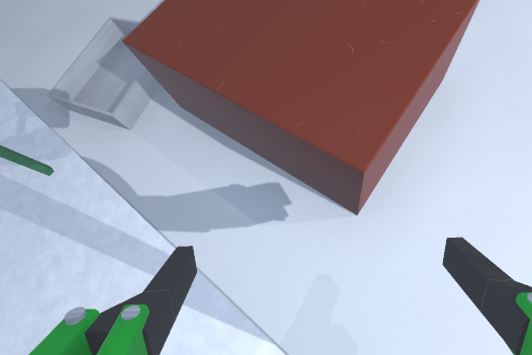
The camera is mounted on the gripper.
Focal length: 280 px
Q1. Lateral offset, tool tip to the tray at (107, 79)? [centimetres]
A1. 19.3 cm to the left

Q2. How deep is the box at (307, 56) relative to the fingertips, in the gripper's pointing direction? [centimetres]
A2. 6.9 cm

Q3. how far left or right do the fingers have to go to be in line with the surface at (484, 339)
[centimetres]
A3. 9.2 cm to the right

Q4. Report the distance the tray lies ahead of the fingertips along the gripper's heading. [centimetres]
A4. 20.3 cm

Q5. Give the lateral move that would center the gripper on the surface at (257, 177). [centimetres]
A5. 3.5 cm to the left

Q6. Across and up/down, how far is the box from where the TCP is pointing? [centimetres]
A6. 0.2 cm to the left and 7.6 cm up

